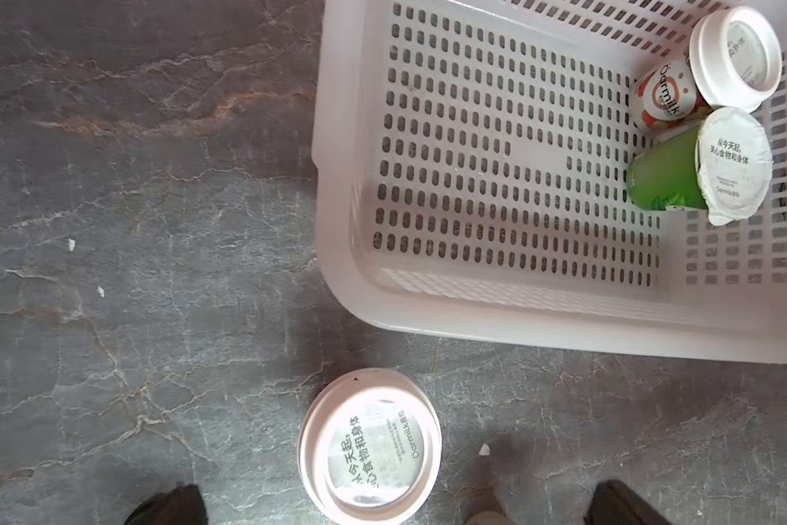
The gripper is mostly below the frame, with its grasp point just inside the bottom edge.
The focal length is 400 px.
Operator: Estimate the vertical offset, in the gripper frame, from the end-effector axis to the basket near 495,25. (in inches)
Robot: Shift 4.2 in up.
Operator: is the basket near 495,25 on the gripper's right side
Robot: Yes.
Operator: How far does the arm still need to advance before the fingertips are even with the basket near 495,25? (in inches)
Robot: Roughly 11.8 in ahead of the tips.
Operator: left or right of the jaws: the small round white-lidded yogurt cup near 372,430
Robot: left
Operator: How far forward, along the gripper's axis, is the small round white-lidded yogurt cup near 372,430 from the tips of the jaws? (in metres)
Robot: Around 0.088 m forward.
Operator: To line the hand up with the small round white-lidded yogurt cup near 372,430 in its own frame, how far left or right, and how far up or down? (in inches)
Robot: It's 0.5 in left and 2.8 in down.
